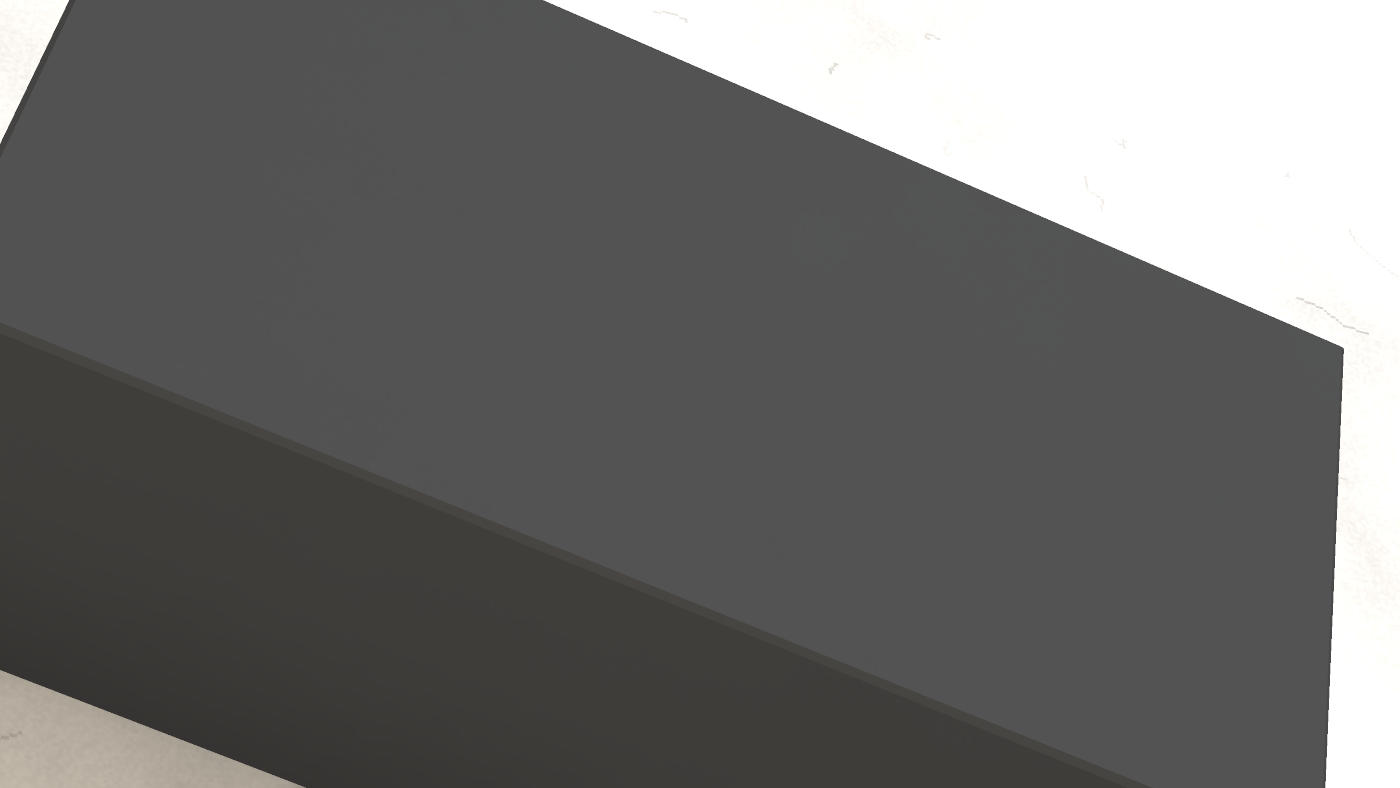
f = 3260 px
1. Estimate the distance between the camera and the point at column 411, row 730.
41.2 cm
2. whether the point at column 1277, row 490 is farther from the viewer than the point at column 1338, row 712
No
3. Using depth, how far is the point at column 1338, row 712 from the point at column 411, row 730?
16.7 cm
